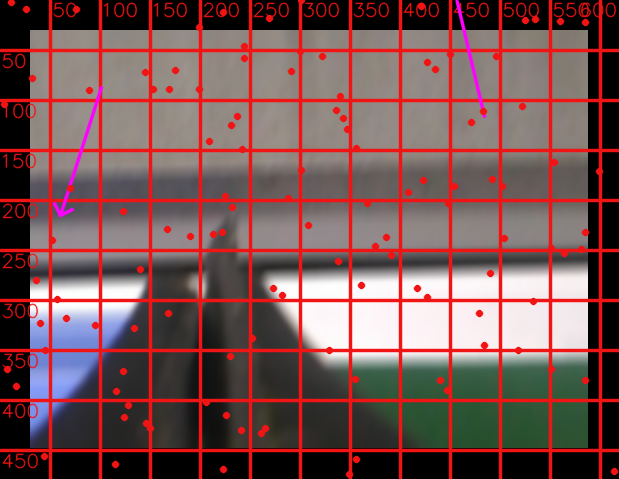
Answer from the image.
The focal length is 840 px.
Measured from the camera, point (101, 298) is 23.8 inches away.
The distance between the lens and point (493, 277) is 25.5 inches.
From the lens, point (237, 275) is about 4.4 inches away.
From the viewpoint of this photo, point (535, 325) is 23.8 inches away.
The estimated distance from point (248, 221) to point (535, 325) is 8.1 inches.
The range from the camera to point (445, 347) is 22.9 inches.
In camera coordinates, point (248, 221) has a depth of 24.1 inches.
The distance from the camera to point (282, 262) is 25.3 inches.
